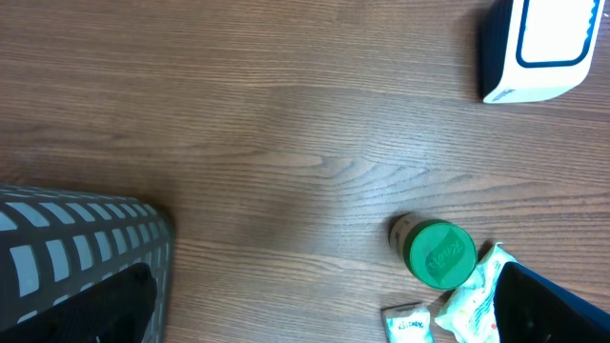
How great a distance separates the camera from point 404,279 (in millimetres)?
381

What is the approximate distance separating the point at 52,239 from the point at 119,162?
242 millimetres

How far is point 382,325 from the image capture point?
381 mm

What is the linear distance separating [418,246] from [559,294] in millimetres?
238

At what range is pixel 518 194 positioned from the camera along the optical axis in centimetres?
37.8

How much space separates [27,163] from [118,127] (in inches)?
5.19

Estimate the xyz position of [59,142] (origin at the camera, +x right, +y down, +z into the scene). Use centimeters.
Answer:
(-32.3, -3.9, 40.1)

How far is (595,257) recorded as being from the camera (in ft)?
1.224

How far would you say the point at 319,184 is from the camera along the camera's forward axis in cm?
38.7

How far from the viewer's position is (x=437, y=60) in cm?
38.4

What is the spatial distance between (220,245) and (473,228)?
314 mm

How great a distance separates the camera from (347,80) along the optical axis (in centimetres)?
38.8

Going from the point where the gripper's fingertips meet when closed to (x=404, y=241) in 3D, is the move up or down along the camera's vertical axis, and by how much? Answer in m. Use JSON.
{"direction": "down", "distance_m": 0.038}

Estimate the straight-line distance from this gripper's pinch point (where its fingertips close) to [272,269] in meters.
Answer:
0.308

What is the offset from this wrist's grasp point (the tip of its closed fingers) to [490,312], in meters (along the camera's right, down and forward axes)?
(0.053, 0.006, -0.009)

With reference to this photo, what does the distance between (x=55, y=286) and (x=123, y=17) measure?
36.5 cm

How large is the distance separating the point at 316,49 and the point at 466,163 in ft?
0.770

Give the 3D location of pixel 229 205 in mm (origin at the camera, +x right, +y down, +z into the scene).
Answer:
(-97, 41, 391)

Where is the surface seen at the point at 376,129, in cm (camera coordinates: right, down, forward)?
(8.7, -5.4, 38.6)

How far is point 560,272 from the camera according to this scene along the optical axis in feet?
1.228

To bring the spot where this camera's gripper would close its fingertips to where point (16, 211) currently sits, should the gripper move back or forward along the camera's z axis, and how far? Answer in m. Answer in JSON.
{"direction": "forward", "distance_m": 0.076}

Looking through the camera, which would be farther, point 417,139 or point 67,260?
point 417,139

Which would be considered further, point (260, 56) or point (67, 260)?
point (260, 56)

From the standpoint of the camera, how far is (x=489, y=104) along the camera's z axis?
381 mm

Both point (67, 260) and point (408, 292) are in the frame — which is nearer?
point (67, 260)
